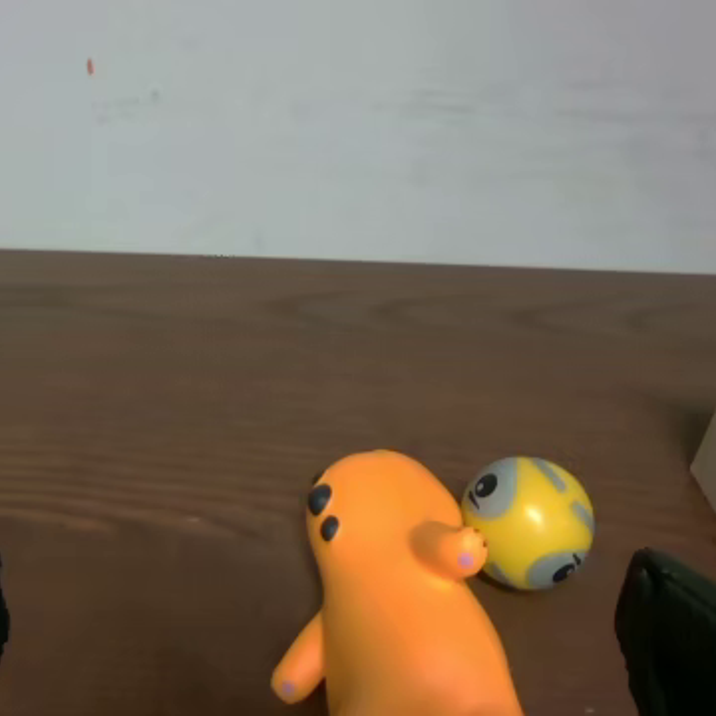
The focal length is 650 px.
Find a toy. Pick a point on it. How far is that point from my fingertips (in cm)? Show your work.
Where the fingertips would meet: at (295, 588), depth ≈ 9.5 cm
Toy: at (526, 500), depth ≈ 28.1 cm
Ahead = object depth − fingertip depth = 28.1 − 9.5 = 18.6 cm
Right of the fingertips ≈ 9.9 cm
Down from the fingertips ≈ 2.8 cm
Distance = √(ahead² + right² + down²) = √(18.6² + 9.9² + 2.8²) = 21.3 cm
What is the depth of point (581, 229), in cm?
59.3
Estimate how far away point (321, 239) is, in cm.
60.4
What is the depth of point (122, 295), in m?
0.536
